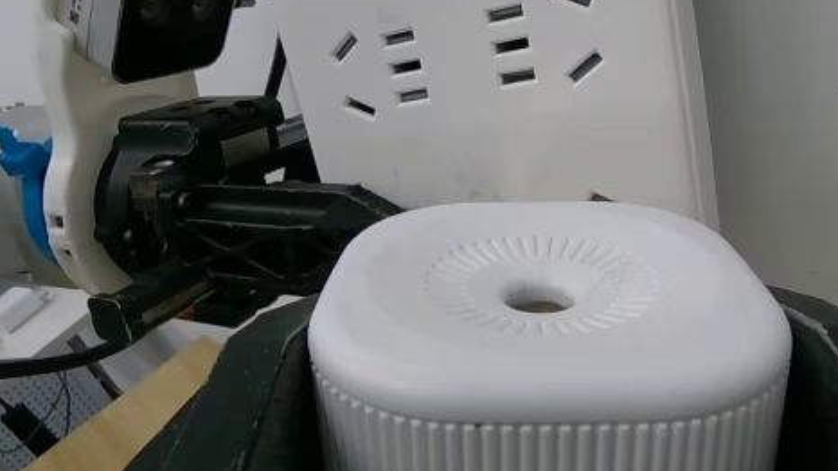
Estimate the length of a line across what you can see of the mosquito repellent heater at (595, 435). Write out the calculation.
Real span ≈ 4.8 cm
Endpoints: (322, 435), (777, 435)
Apparent span = 777 - 322 = 455 px
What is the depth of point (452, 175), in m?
0.15
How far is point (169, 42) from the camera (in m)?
0.19
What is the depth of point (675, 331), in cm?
7.5
